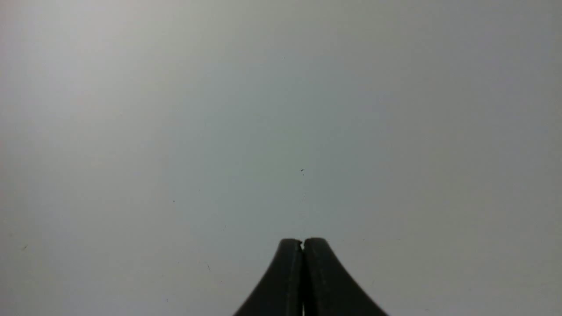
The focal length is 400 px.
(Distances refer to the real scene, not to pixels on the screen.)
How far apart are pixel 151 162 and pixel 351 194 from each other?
394mm

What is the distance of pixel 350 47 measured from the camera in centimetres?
65.4

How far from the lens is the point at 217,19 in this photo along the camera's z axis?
2.376 feet

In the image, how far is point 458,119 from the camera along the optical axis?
607mm

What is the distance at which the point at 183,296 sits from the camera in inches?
30.01

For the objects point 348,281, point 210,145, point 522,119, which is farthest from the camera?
point 210,145

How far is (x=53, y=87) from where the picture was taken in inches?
33.23

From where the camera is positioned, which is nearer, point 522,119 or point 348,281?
point 348,281

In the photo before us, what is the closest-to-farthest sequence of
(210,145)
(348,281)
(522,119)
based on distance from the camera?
1. (348,281)
2. (522,119)
3. (210,145)

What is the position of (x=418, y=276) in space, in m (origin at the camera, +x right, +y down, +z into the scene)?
(0.200, 0.173, 0.620)

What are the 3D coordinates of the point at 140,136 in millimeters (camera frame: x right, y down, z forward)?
(-293, -57, 784)

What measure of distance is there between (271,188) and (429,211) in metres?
0.264

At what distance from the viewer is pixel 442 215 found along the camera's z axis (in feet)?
2.008

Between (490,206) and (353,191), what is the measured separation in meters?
0.203

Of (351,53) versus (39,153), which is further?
(39,153)

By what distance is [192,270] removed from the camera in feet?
2.473

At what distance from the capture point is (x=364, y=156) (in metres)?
0.649

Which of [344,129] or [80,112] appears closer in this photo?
[344,129]

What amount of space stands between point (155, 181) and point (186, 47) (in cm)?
26.4

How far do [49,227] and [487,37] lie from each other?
0.916 metres

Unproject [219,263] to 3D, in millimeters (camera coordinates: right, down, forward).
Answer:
(-128, 181, 735)

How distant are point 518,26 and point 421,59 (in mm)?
140

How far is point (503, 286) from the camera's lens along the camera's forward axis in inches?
22.94
